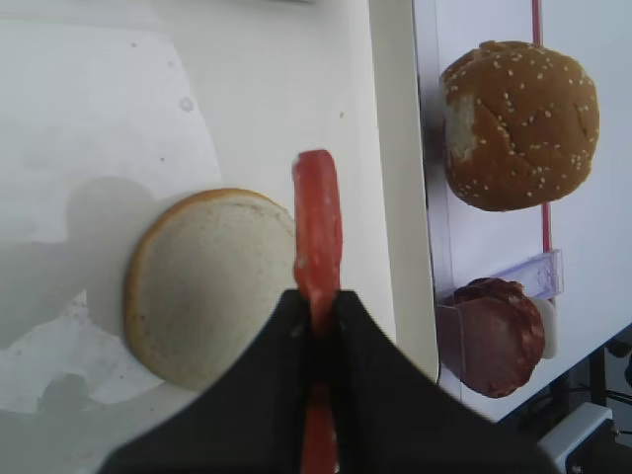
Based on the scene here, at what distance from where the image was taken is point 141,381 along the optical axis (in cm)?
19.9

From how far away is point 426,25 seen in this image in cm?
28.9

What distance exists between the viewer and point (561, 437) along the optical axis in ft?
1.315

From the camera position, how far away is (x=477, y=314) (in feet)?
0.903

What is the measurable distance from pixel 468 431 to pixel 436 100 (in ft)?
0.791

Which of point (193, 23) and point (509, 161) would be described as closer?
point (193, 23)

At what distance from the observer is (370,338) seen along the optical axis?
0.091m

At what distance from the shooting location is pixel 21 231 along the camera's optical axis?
0.172 metres

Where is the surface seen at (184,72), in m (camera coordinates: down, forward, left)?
(-0.061, 0.208, 0.057)

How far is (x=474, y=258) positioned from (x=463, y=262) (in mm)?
13

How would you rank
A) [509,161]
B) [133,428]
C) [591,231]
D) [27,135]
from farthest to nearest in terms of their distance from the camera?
[591,231] → [509,161] → [133,428] → [27,135]

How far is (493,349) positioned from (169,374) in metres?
0.174

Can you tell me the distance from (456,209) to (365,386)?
0.271 metres

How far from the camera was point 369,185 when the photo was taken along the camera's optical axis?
0.909 feet

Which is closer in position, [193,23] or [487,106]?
[193,23]

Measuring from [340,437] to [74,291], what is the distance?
0.418ft

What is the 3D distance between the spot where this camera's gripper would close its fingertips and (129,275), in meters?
0.102

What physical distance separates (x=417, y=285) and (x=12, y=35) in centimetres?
22.4

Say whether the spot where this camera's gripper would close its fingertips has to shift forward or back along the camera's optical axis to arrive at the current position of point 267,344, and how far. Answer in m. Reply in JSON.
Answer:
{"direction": "back", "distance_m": 0.032}

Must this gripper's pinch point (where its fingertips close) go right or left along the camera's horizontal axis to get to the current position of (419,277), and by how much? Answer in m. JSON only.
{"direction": "right", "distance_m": 0.058}

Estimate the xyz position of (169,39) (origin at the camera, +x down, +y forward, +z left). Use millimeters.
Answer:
(-73, 204, 62)

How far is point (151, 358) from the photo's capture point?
187 mm

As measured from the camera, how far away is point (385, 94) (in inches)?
10.86

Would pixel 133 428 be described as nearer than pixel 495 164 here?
Yes

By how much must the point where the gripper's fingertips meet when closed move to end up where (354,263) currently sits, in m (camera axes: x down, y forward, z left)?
(0.000, 0.150, -0.020)

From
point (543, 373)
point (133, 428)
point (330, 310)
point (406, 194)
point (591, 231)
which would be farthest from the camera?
point (591, 231)

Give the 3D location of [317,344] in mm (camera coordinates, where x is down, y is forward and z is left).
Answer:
(29, 108, 0)
